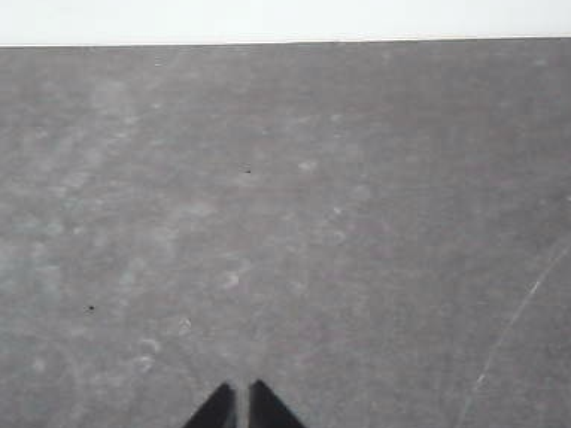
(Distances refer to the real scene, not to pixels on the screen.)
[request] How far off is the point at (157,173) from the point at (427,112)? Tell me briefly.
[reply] Best guess: 0.219 m.
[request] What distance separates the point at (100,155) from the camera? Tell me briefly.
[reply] 0.491 m, roughly.
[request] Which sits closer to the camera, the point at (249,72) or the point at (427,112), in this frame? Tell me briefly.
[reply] The point at (427,112) is nearer the lens.
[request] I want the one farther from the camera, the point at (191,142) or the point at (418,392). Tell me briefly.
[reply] I'd go with the point at (191,142).
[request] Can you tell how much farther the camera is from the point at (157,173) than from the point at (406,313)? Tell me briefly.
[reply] 0.137 m farther.
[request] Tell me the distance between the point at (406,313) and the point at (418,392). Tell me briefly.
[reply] Somewhere around 0.052 m.
